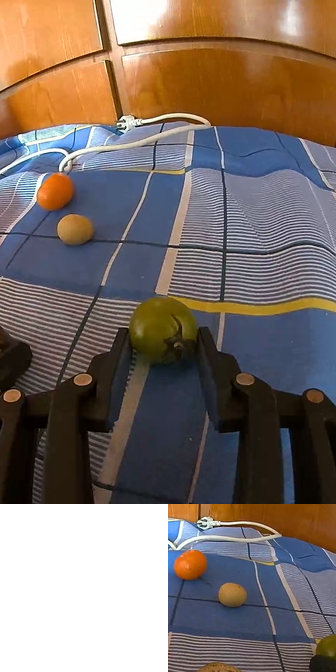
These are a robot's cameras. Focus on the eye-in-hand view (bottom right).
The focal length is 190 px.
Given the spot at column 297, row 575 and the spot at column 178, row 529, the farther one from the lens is the spot at column 178, row 529.
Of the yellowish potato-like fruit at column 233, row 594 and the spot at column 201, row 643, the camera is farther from the yellowish potato-like fruit at column 233, row 594.
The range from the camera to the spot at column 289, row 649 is 16 cm.
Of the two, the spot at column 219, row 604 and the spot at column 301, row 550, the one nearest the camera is the spot at column 219, row 604.
